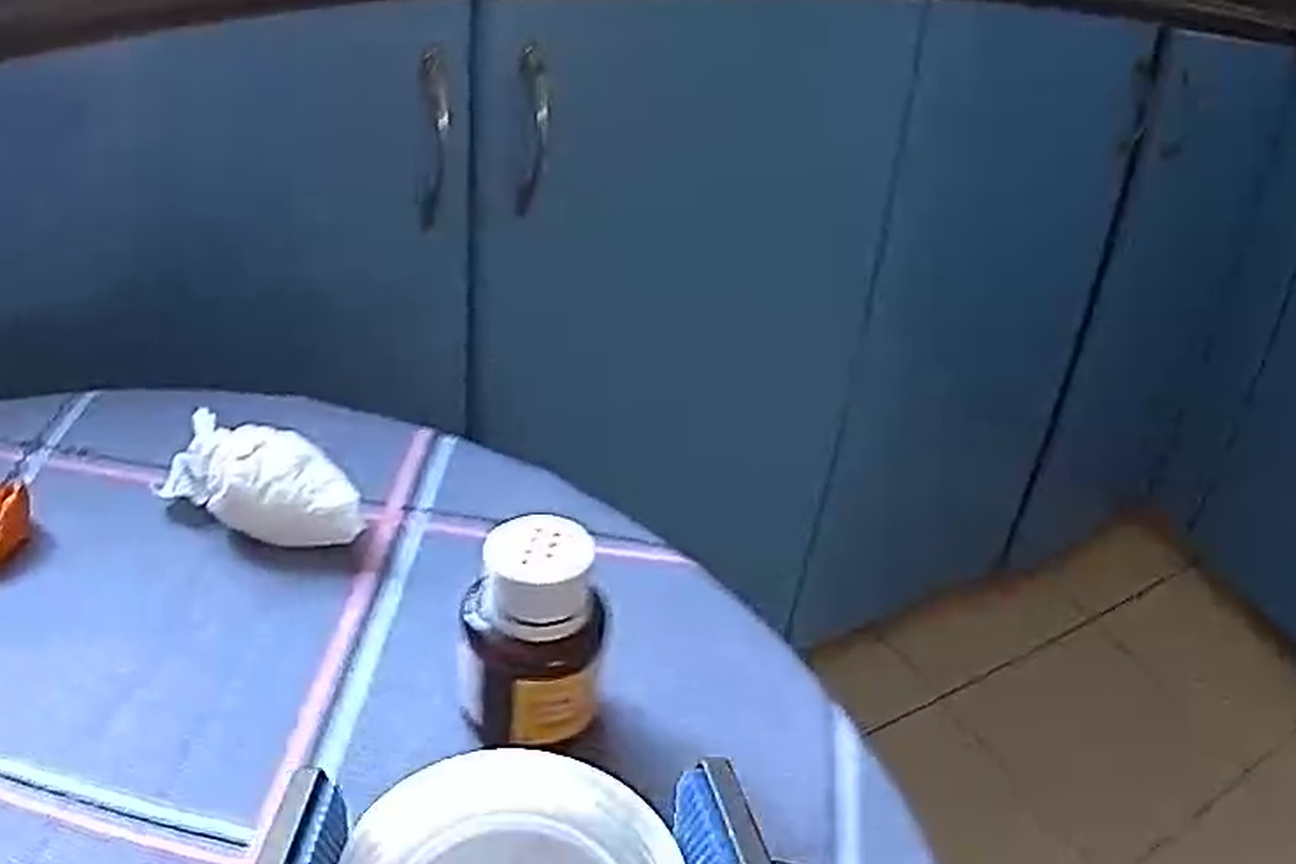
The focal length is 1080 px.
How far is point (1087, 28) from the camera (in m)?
0.800
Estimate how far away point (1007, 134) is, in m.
0.832
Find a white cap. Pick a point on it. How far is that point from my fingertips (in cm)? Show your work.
Where the fingertips would meet: pixel (519, 814), depth ~ 12.9 cm
White cap: pixel (534, 564), depth ~ 30.1 cm
Ahead = object depth - fingertip depth = 30.1 - 12.9 = 17.2 cm
Right of the fingertips ~ 0.6 cm
Down from the fingertips ~ -2.3 cm
Distance = sqrt(ahead**2 + right**2 + down**2) = sqrt(17.2**2 + 0.6**2 + (-2.3)**2) = 17.4 cm
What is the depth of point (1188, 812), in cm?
101.8
